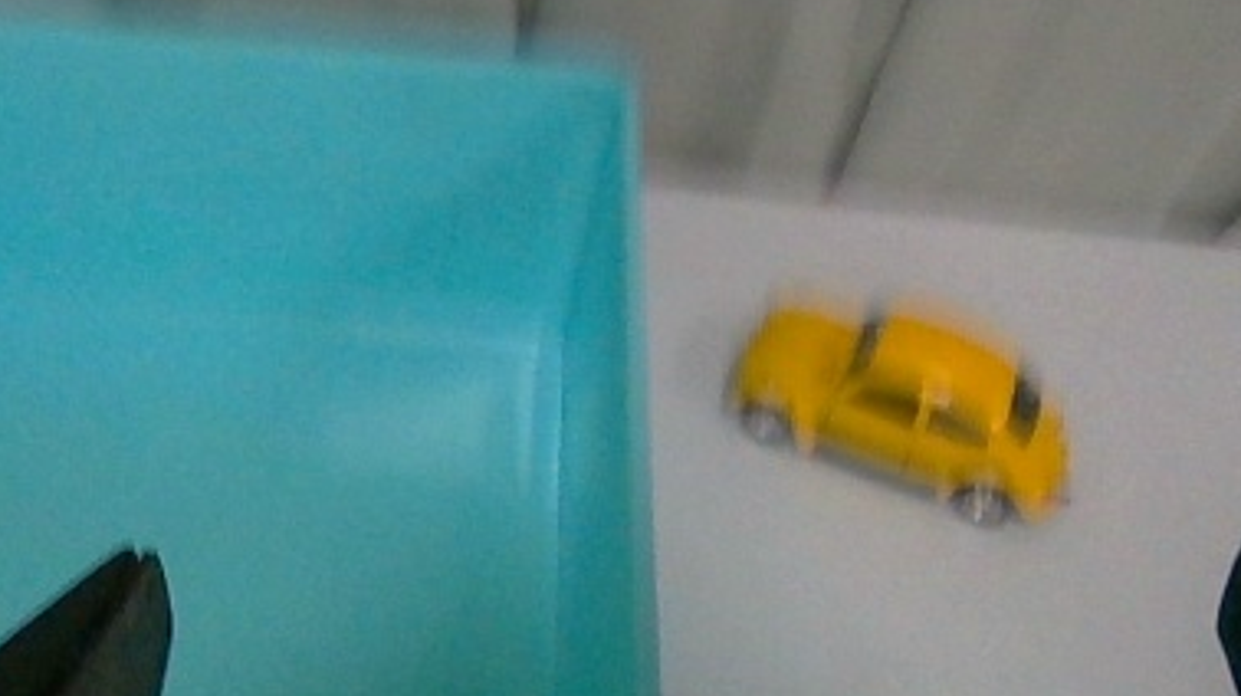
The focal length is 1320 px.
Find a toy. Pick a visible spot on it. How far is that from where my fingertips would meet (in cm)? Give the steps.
Where the fingertips would meet: at (672, 558), depth ≈ 10.2 cm
Toy: at (891, 392), depth ≈ 38.7 cm
Ahead = object depth - fingertip depth = 38.7 - 10.2 = 28.5 cm
Right of the fingertips ≈ 9.0 cm
Down from the fingertips ≈ 1.1 cm
Total distance = √(ahead² + right² + down²) = √(28.5² + 9.0² + 1.1²) = 29.9 cm
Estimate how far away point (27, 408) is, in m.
0.393
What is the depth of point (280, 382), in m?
0.409
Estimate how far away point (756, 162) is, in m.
0.500
